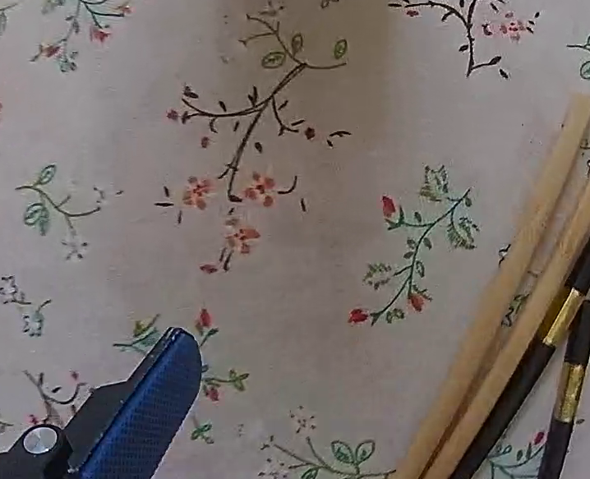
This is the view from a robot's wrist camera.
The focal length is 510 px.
Question: distance from camera to the spot at (82, 323) (mm)?
Answer: 157 mm.

Question: distance from camera to the spot at (588, 71) (mm)?
Answer: 152 mm.

Question: distance from camera to the spot at (522, 99) (mm)?
Answer: 152 mm.

Question: distance from camera to the spot at (218, 381) (mm)?
Answer: 155 mm.

Question: distance from camera to the spot at (267, 411) (mm)?
Answer: 154 mm.

Question: distance from camera to the spot at (280, 246) (mm)?
Answer: 155 mm.

